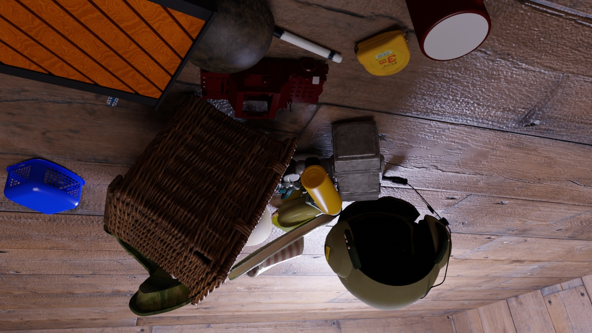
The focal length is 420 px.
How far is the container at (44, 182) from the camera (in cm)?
77.0
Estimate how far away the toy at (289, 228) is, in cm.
102.4
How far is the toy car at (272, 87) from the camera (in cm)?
57.1
